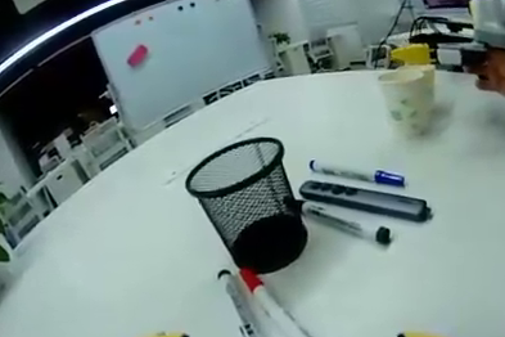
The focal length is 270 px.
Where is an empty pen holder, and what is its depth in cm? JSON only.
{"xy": [244, 202], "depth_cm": 20.1}
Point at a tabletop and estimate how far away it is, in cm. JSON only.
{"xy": [130, 266], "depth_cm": 32.0}
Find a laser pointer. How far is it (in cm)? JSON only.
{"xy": [365, 202], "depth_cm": 26.8}
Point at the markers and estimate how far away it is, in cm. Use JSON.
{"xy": [287, 326], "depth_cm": 18.2}
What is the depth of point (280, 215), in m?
0.225
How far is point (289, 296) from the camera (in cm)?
21.9
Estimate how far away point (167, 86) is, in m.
1.144
